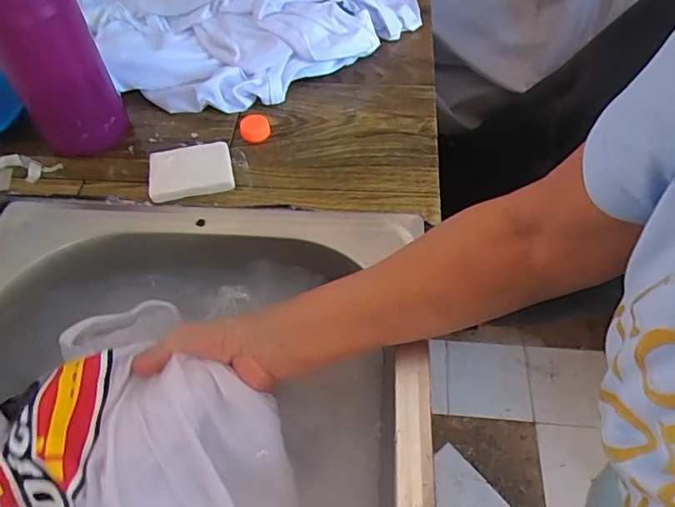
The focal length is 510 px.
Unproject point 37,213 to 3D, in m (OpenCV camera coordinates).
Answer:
(-0.287, -0.038, 0.493)

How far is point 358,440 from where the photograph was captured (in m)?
0.417

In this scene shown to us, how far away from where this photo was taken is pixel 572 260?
32.3cm

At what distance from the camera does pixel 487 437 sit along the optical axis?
3.824 feet

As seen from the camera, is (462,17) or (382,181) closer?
(382,181)

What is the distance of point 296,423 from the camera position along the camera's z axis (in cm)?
41.4

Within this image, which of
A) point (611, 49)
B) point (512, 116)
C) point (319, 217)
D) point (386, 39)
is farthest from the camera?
point (512, 116)

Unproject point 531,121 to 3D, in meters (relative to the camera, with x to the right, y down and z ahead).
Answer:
(0.362, -0.247, 0.960)

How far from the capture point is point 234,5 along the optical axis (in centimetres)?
58.3

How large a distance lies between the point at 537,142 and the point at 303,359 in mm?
729

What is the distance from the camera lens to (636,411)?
0.753 feet

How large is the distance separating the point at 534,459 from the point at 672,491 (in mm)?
1066

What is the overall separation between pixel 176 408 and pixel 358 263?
197 millimetres

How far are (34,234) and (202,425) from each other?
0.253 metres

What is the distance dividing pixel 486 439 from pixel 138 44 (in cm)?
104.0

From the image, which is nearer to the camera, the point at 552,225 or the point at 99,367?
the point at 552,225

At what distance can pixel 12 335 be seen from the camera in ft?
1.462

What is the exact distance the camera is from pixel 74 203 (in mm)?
496

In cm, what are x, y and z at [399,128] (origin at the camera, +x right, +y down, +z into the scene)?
(6.8, -13.6, 56.1)

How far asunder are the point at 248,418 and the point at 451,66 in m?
0.967

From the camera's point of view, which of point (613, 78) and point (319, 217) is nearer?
point (319, 217)

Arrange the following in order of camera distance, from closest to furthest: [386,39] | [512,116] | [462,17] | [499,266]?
1. [499,266]
2. [386,39]
3. [512,116]
4. [462,17]

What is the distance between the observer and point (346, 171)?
52.2 centimetres
